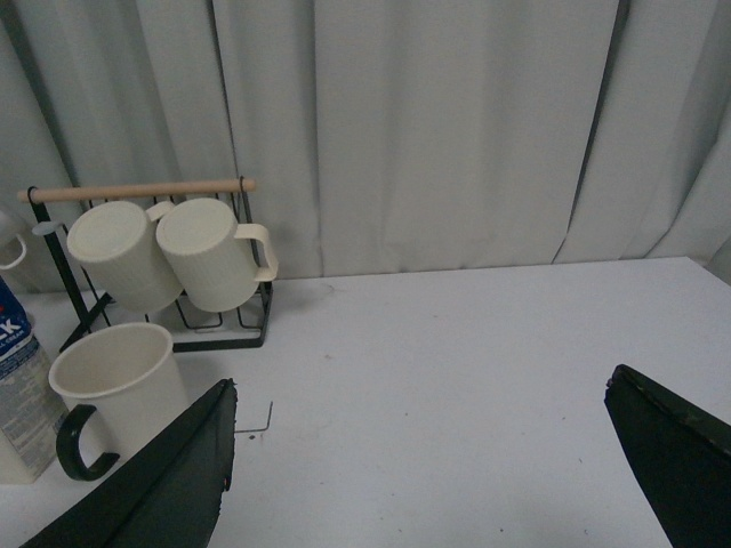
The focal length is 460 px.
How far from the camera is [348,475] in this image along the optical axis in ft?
1.242

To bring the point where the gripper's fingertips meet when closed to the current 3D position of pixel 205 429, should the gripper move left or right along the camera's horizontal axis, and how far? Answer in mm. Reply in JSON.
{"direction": "left", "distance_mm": 37}

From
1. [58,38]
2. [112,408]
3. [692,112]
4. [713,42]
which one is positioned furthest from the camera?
[692,112]

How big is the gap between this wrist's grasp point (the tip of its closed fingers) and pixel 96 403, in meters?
0.332

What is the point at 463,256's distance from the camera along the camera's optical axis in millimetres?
655

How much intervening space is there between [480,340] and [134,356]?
368mm

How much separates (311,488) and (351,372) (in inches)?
5.61

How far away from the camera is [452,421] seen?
42.6 centimetres

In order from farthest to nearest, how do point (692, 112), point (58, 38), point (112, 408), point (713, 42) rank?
1. point (692, 112)
2. point (713, 42)
3. point (58, 38)
4. point (112, 408)

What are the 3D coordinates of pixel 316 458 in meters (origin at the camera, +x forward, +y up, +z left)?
(0.394, -0.156, 0.043)

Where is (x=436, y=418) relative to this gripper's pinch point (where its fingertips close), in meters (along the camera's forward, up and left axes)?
(0.331, -0.110, -0.059)

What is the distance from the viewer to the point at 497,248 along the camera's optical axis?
64.8cm

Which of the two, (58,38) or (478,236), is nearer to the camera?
(58,38)

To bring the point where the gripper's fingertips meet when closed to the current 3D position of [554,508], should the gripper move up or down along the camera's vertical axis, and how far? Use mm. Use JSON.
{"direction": "down", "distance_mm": 155}

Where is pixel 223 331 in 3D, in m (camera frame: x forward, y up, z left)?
(0.547, -0.063, 0.172)

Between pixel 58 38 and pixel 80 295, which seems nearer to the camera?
pixel 58 38

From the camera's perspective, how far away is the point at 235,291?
0.479 meters

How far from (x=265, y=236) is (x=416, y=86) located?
0.236m

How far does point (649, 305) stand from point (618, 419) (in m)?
0.582

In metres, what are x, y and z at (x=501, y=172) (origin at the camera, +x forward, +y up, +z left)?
(0.567, 0.133, -0.170)

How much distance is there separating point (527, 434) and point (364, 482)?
154 mm

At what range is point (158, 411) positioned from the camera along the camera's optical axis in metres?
0.380

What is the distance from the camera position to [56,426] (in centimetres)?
38.9

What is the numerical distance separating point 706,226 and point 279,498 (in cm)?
67.1

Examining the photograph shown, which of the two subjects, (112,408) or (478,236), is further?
(478,236)

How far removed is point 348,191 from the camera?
1.852 ft

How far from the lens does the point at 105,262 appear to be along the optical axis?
417mm
